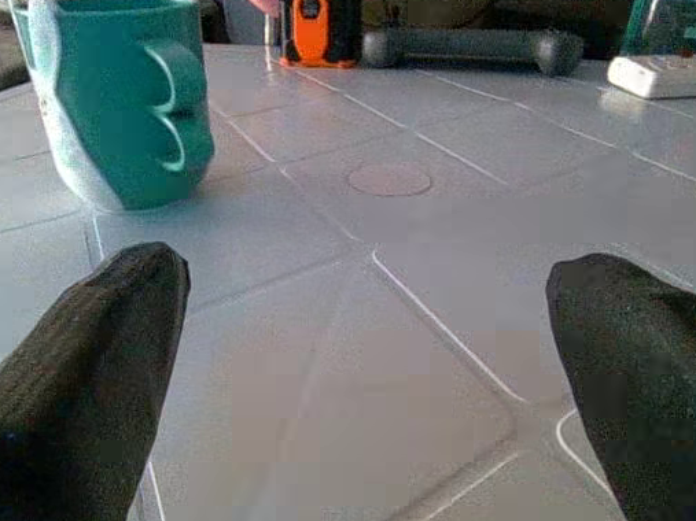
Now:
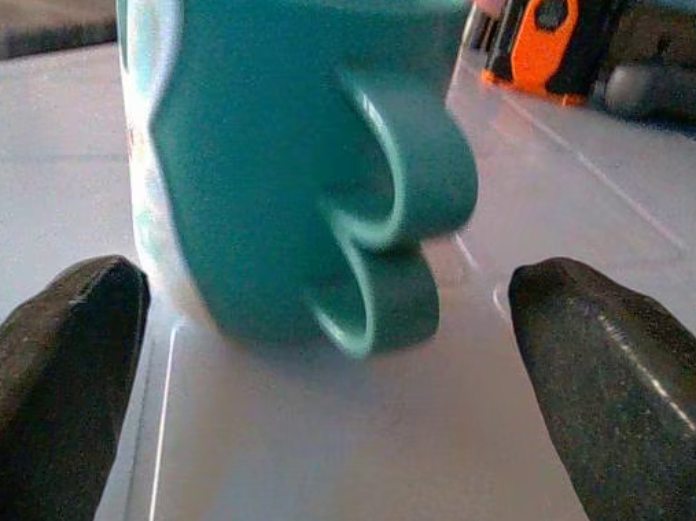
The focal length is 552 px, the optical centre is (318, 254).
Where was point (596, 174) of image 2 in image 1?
[356, 103]
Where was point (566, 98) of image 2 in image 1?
[340, 64]
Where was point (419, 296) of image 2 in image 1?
[200, 131]
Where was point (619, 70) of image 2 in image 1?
[367, 36]
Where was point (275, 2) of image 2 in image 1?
[100, 18]
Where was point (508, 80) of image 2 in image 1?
[298, 60]
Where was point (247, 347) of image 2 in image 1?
[138, 213]
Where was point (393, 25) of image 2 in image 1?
[156, 19]
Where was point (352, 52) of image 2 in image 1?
[141, 34]
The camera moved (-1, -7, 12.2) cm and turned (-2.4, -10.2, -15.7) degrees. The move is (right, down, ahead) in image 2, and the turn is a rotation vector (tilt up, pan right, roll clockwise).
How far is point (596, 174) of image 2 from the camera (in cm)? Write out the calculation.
Match in image 1: (356, 103)
Lens distortion: small
With the camera's turn undone = (356, 103) rotated by (2.4, 10.2, 15.7) degrees = (502, 103)
Disparity in x = 502 - 596 = -94 px
Pixels from centre = 502 - 318 = 184 px
Depth = (focal length × move right - pixels from centre × move ahead) / disparity = (552 × (-1) - 184 × 12.2) / (-94) = (-552 - 2244.8) / (-94) = -2796.8 / (-94) = 29.8 cm
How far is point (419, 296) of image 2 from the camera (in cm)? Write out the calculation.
Match in image 1: (200, 131)
Lens distortion: small
With the camera's turn undone = (200, 131) rotated by (2.4, 10.2, 15.7) degrees = (338, 95)
Disparity in y = 95 - 296 = -201 px
Pixels from centre = 95 - 254 = -159 px
Depth = (focal length × move down - pixels from centre × move ahead) / disparity = (552 × (-7) - (-159) × 12.2) / (-201) = (-3864 - (-1939.8)) / (-201) = -1924.2 / (-201) = 9.6 cm
